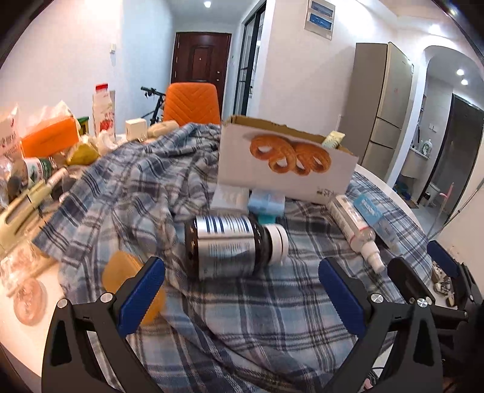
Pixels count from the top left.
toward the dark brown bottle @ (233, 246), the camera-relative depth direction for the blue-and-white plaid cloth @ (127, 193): closer
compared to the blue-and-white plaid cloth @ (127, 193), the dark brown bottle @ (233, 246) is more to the right in this shot.
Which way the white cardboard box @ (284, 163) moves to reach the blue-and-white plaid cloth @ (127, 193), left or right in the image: left.
